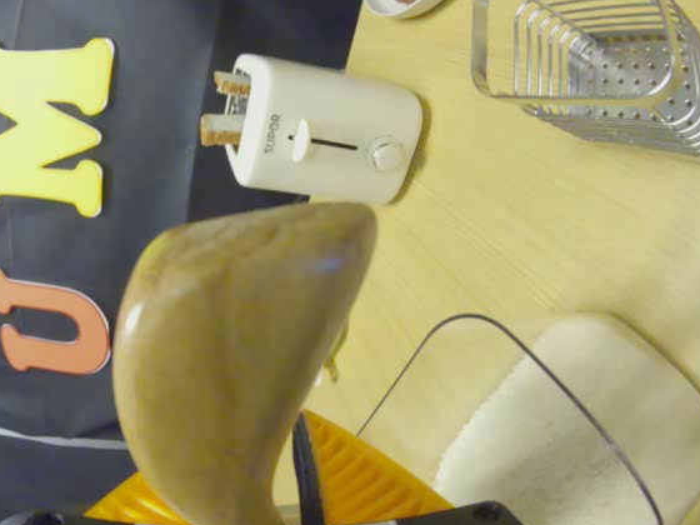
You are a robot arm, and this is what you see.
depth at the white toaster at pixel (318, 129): 12.3 inches
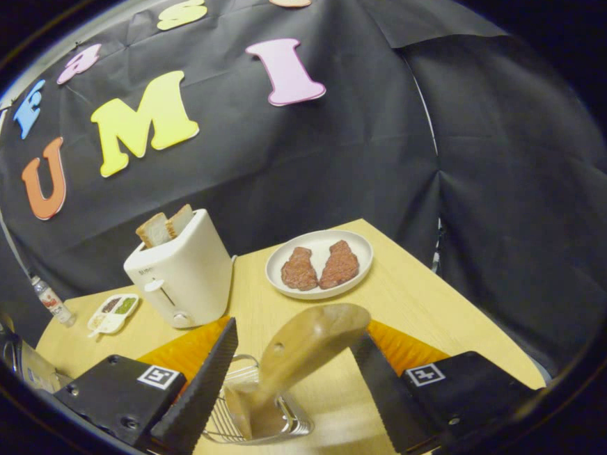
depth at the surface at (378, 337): 4.2 inches
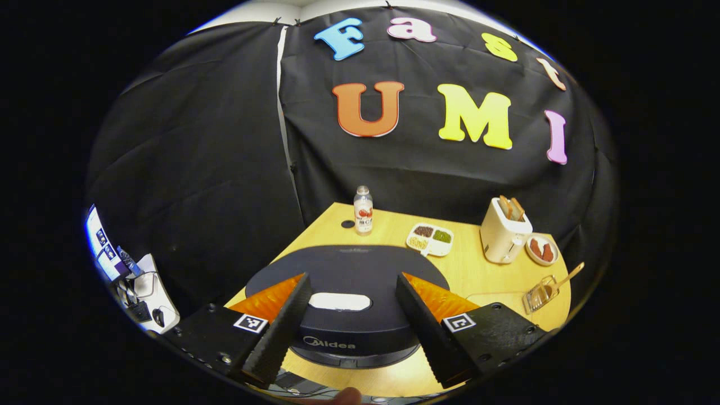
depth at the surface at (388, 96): 23.4 inches
